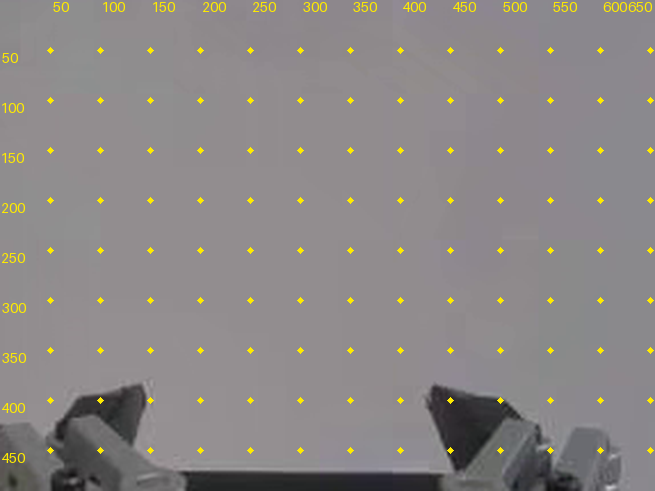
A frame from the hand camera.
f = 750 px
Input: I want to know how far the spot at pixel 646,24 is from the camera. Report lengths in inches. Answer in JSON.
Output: {"answer_in": 14.8}
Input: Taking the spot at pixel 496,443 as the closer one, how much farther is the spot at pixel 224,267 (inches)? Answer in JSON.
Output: {"answer_in": 11.0}
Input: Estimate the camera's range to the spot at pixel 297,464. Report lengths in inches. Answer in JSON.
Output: {"answer_in": 18.0}
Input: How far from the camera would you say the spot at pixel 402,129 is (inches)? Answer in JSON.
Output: {"answer_in": 16.3}
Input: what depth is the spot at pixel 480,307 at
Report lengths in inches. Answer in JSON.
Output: {"answer_in": 16.4}
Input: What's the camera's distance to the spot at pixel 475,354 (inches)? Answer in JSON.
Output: {"answer_in": 16.5}
